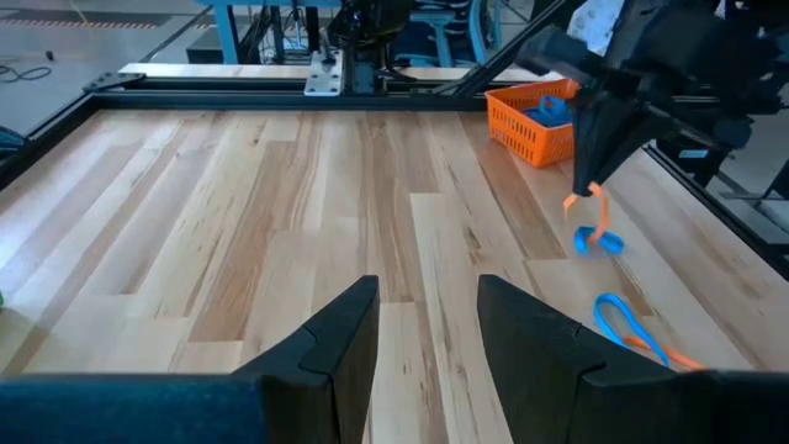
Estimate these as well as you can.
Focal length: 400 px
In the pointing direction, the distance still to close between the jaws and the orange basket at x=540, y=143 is 348 millimetres.
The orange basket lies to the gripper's right.
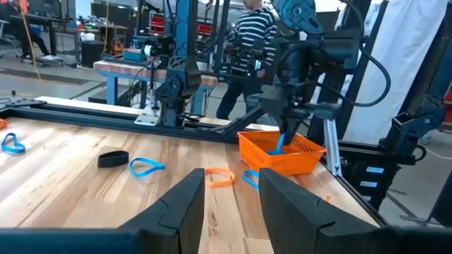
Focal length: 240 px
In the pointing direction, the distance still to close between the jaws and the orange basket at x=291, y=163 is 322 millimetres.
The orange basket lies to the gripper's right.
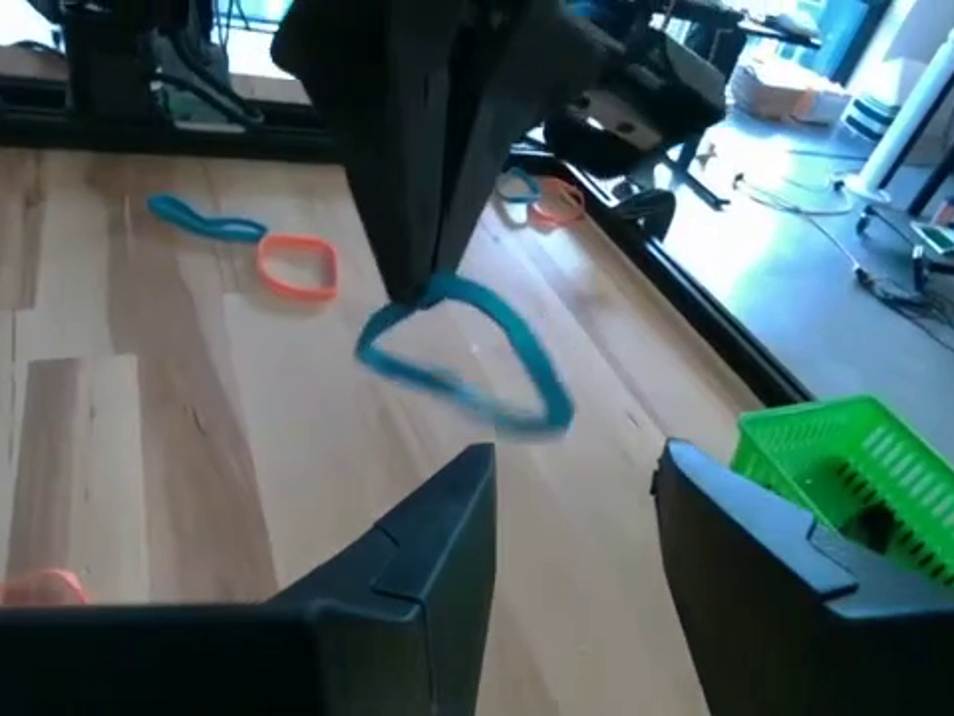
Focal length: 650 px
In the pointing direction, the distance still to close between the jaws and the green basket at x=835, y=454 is 238 millimetres.
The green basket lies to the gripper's right.
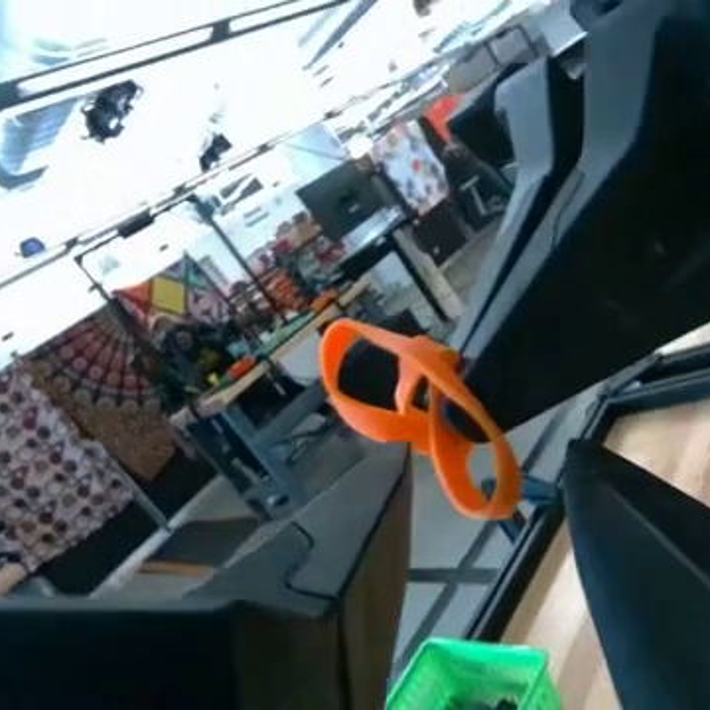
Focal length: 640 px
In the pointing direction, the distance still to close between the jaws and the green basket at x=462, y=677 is 237 millimetres.
